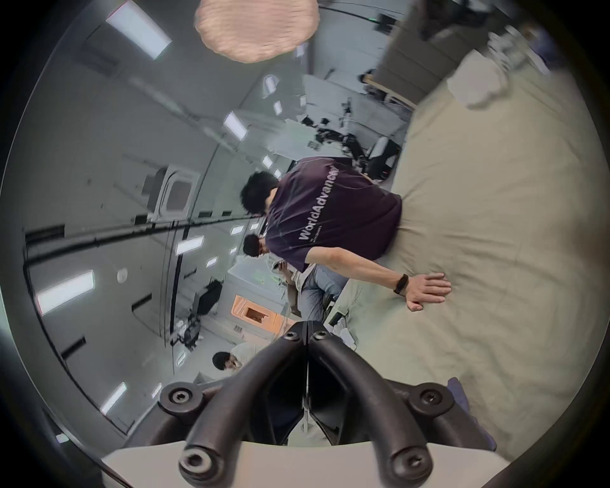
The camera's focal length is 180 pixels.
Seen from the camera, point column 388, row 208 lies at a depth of 64.6 centimeters.
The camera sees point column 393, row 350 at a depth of 38.8 centimeters.
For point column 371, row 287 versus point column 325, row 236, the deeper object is point column 371, row 287.
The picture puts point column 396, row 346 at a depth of 38.7 centimeters.
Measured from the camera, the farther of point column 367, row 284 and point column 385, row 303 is point column 367, row 284.
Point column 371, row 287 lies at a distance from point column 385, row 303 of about 14.3 centimeters.
